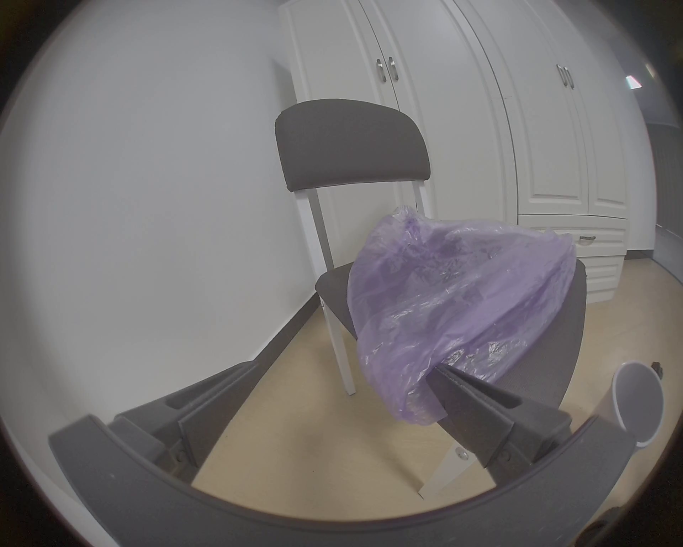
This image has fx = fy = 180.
What depth does the camera see the point at <206, 273> at?
A. 50.2cm B. 120.6cm C. 77.8cm D. 186.7cm

A

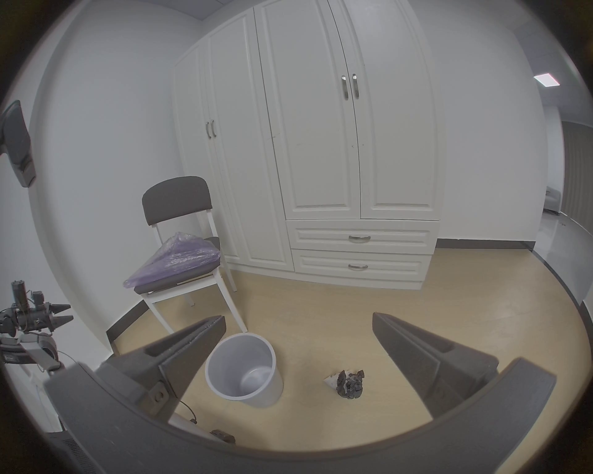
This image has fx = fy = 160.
What depth does the camera see the point at <342, 367> at?
A. 11.2cm B. 112.7cm C. 52.2cm D. 24.2cm

C

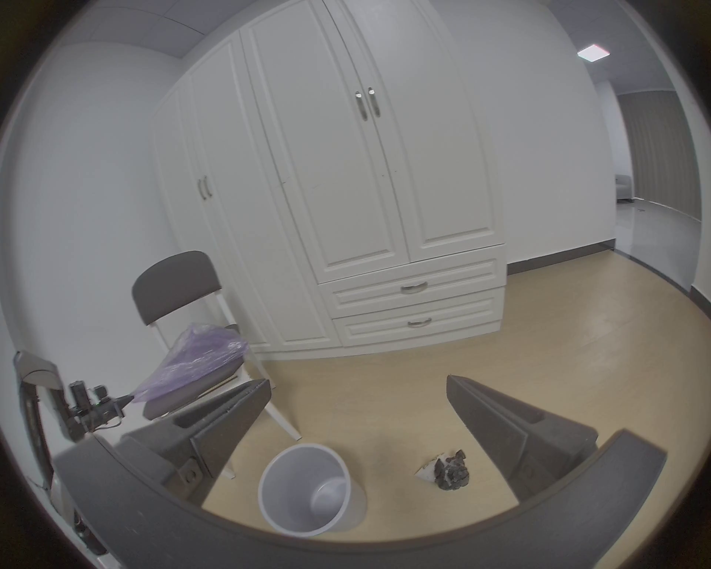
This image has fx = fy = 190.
What depth does the camera see the point at <460, 125> at?
A. 48.5cm B. 14.6cm C. 26.6cm D. 88.4cm

A

